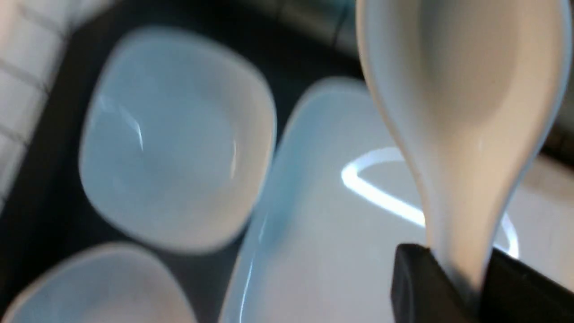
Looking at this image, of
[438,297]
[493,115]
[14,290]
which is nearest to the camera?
[438,297]

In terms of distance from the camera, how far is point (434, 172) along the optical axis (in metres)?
0.111

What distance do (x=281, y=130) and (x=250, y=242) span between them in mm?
83

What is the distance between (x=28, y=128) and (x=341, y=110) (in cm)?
22.9

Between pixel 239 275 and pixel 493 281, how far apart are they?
217 millimetres

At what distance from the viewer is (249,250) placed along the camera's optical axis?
0.943 feet

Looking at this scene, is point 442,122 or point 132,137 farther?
point 132,137

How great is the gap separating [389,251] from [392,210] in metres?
0.030

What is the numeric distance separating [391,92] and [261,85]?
16.0cm

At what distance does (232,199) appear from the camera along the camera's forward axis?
0.932ft

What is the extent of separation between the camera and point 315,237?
29.6cm

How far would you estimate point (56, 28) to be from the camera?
301mm

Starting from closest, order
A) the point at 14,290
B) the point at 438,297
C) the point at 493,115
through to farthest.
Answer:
the point at 438,297 → the point at 493,115 → the point at 14,290

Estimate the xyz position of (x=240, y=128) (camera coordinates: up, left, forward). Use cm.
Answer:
(2.9, 3.9, 29.2)

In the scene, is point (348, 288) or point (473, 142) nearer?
point (473, 142)

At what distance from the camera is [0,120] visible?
299mm

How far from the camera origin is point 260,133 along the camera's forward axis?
281 mm

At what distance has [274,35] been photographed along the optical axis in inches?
11.89

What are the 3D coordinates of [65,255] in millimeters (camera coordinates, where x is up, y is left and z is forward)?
(-62, 165, 293)

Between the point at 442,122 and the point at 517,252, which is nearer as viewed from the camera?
the point at 442,122

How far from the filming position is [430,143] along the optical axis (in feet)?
0.380

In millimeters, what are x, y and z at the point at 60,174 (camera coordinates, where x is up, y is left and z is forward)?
(-4, 161, 280)
